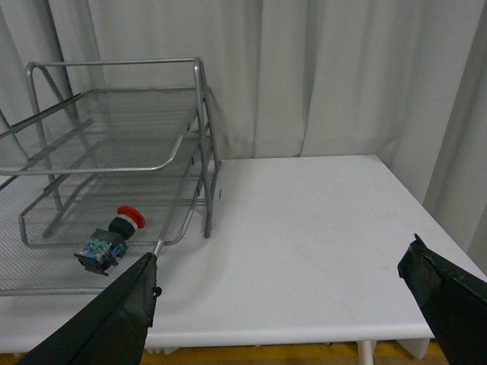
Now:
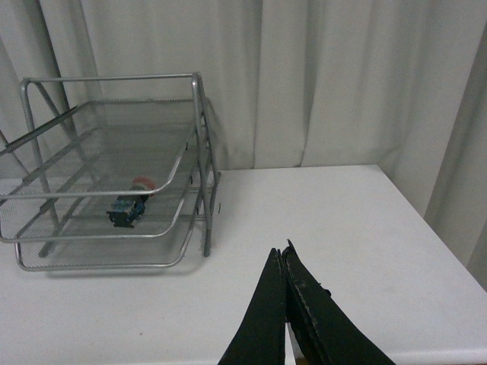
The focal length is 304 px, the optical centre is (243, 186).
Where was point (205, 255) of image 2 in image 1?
[205, 236]
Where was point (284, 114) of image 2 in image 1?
[284, 103]
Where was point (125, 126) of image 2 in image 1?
[127, 114]
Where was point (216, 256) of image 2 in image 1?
[216, 238]
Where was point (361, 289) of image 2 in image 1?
[359, 268]
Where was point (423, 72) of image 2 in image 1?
[421, 62]
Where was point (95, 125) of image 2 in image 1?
[98, 113]
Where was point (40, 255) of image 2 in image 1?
[44, 236]
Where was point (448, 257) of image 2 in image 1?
[445, 239]
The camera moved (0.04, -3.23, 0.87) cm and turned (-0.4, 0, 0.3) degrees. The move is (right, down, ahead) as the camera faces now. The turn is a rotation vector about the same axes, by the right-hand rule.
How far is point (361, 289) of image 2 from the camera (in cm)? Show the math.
In image 1: (359, 268)
Lens distortion: small
Corrected for the turn = (359, 268) rotated by (0.4, 0, -0.3) degrees = (359, 265)
Disparity in y = 265 - 289 = -24 px
Pixels from centre = 265 - 186 = 79 px
Depth = (focal length * move down - pixels from centre * move ahead) / disparity = (304 * (-3.23) - 79 * 0.87) / (-24) = (-981.92 - 68.73) / (-24) = -1050.65 / (-24) = 43.8 cm
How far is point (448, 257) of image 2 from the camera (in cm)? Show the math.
In image 1: (445, 239)
Lens distortion: small
Corrected for the turn = (445, 239) rotated by (0.4, 0, -0.3) degrees = (445, 236)
Disparity in y = 236 - 257 = -21 px
Pixels from centre = 236 - 186 = 50 px
Depth = (focal length * move down - pixels from centre * move ahead) / disparity = (304 * (-3.23) - 50 * 0.87) / (-21) = (-981.92 - 43.5) / (-21) = -1025.42 / (-21) = 48.8 cm
